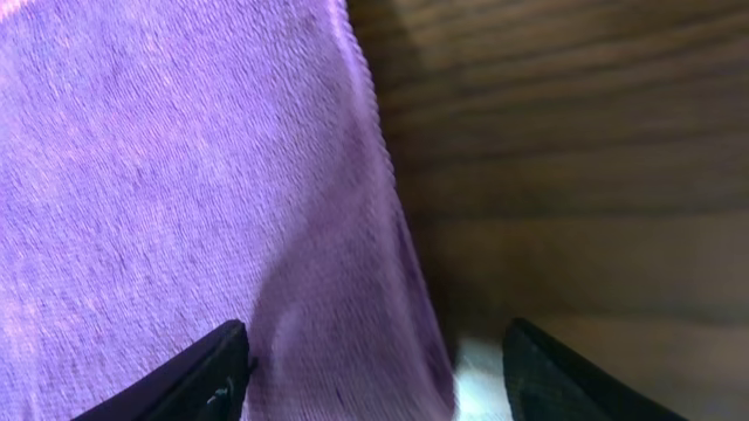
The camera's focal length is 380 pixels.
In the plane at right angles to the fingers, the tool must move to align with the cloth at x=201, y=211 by 5.0 cm to the left and 2.4 cm up.
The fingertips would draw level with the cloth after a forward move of 3.0 cm.
